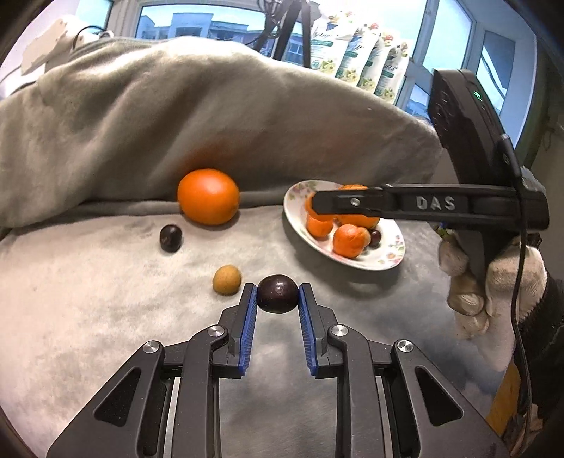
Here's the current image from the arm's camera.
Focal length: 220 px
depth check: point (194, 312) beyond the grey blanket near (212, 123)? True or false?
false
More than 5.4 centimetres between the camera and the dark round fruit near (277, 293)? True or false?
true
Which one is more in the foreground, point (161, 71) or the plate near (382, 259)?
I'd say point (161, 71).
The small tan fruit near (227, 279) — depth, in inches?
7.1 inches from the camera.
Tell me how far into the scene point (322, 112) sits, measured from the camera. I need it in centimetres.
Roughly 23.7 centimetres.
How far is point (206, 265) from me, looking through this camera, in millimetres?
Depth: 206 millimetres.
